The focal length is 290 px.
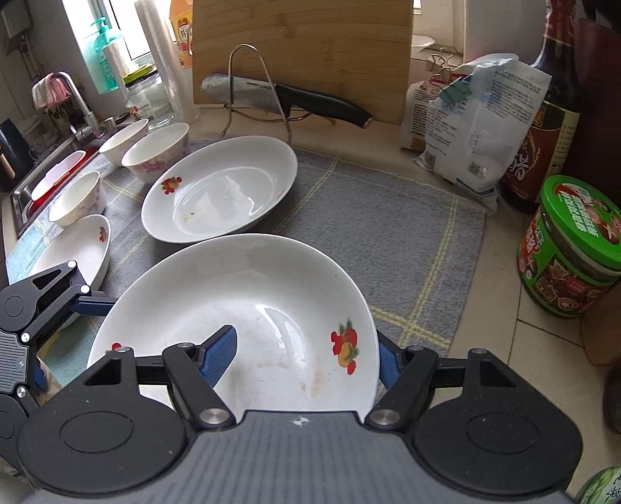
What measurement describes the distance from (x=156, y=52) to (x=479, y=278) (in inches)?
23.55

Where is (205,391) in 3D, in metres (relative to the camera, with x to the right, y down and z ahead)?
(-0.024, 0.032, 0.064)

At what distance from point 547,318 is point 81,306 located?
1.178ft

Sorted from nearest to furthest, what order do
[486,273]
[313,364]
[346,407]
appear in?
[346,407] < [313,364] < [486,273]

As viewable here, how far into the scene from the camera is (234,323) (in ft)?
0.545

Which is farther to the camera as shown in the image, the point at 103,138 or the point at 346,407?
the point at 103,138

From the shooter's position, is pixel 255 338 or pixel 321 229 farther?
pixel 321 229

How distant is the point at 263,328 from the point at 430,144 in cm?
25.4

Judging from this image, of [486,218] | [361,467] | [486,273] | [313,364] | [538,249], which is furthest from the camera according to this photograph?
[486,218]

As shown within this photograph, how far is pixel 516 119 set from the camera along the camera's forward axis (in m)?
0.171

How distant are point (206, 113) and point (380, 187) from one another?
43.4 cm

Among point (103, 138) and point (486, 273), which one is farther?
point (103, 138)

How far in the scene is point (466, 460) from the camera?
3.8cm

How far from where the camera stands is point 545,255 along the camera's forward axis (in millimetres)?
158

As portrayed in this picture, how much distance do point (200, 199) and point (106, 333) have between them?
21.2cm

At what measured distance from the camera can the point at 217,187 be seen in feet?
1.066

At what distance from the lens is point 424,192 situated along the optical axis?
0.270 m

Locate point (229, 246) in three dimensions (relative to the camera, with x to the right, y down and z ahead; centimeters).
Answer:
(-4.4, -1.2, 17.3)

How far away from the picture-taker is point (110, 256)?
29.8 cm

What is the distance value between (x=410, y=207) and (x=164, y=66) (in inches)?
19.54

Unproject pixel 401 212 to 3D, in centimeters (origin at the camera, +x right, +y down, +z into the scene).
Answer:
(9.5, -5.1, 26.0)

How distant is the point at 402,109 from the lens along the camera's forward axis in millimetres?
265

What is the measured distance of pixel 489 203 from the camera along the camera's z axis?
245mm
